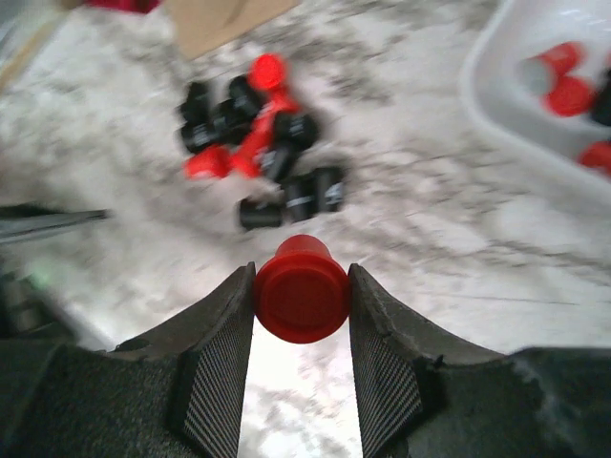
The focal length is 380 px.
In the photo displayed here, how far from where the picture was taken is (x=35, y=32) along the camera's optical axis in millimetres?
510

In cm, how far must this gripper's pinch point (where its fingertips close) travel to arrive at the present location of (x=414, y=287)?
22.6

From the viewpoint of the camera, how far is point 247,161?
37.2 cm

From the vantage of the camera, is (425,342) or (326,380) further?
(326,380)

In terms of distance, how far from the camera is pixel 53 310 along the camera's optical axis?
45.7 centimetres

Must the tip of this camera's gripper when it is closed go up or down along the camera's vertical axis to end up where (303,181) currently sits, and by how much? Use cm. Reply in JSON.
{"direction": "up", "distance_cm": 6.5}

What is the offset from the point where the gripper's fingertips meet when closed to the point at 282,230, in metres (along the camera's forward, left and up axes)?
(0.238, 0.020, 0.019)

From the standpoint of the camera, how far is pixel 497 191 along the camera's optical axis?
336 mm

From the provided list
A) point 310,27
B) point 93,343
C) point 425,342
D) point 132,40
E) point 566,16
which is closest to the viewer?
point 425,342

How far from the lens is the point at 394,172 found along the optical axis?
0.362m

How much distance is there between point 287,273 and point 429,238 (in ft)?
0.825

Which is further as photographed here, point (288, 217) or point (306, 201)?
point (288, 217)

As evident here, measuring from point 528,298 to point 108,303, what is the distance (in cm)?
44.0

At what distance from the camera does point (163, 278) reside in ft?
1.374

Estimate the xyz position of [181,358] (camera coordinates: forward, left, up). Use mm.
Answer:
(66, 22, -22)

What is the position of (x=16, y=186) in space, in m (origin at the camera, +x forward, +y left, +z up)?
(0.495, 0.388, 0.060)

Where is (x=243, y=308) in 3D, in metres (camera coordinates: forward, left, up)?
(0.111, 0.019, -0.023)

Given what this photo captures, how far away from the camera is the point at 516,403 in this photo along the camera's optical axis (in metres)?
0.034

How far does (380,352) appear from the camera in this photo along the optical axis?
7.7 centimetres

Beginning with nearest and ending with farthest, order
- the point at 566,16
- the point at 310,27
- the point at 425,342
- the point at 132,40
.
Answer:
1. the point at 425,342
2. the point at 566,16
3. the point at 310,27
4. the point at 132,40

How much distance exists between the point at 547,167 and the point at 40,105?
605 millimetres

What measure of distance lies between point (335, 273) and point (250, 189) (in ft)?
0.944

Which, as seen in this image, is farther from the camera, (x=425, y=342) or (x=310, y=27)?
(x=310, y=27)

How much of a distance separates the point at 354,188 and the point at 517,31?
207 mm

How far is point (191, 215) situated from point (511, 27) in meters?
0.363

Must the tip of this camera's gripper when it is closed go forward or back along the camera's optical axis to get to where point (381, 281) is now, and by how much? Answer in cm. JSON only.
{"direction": "forward", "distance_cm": 20.6}

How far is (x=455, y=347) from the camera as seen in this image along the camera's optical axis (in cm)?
7.2
